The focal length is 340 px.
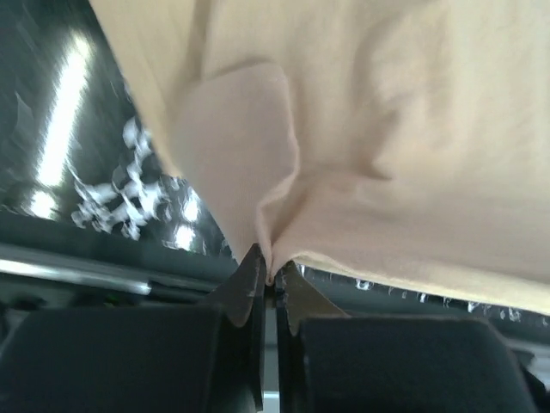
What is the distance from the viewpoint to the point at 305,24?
0.211 metres

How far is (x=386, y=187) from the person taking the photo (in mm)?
245

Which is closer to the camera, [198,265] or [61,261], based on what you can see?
[61,261]

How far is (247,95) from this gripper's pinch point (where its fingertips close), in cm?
11.7

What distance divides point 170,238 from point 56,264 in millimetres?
90

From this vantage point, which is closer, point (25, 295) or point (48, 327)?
point (48, 327)

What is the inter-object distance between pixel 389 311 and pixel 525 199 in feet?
0.696

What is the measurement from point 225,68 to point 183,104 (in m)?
0.037

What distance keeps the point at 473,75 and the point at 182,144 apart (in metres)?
0.228

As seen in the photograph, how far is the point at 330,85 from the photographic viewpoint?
9.09 inches

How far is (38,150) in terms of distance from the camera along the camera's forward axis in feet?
0.772

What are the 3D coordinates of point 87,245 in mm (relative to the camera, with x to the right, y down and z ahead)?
(-155, 29, 272)

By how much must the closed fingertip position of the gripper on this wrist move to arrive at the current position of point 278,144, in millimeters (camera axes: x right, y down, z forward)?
(4, -61, 68)

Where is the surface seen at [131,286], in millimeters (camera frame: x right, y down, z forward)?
(-127, 68, 292)

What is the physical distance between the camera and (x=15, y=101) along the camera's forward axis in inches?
8.69

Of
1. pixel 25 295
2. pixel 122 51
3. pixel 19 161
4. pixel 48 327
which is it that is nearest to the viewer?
pixel 48 327

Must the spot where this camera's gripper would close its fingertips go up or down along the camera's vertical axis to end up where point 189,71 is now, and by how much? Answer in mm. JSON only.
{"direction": "up", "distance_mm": 108}

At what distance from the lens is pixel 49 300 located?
0.867ft

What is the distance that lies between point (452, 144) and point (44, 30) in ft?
0.983

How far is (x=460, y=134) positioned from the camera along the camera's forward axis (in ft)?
0.871

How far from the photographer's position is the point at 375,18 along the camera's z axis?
22.4 cm

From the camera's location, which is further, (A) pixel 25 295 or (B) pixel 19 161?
(A) pixel 25 295

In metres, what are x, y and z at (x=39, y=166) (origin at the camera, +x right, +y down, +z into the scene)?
(-0.171, -0.031, 0.240)

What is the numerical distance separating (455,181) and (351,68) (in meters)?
0.124

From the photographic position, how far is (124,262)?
28.9cm

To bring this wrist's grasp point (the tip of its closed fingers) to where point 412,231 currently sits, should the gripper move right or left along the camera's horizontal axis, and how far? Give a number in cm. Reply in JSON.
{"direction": "right", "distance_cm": 10.8}

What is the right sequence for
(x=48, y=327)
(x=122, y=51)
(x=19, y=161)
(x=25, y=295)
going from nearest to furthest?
1. (x=48, y=327)
2. (x=122, y=51)
3. (x=19, y=161)
4. (x=25, y=295)
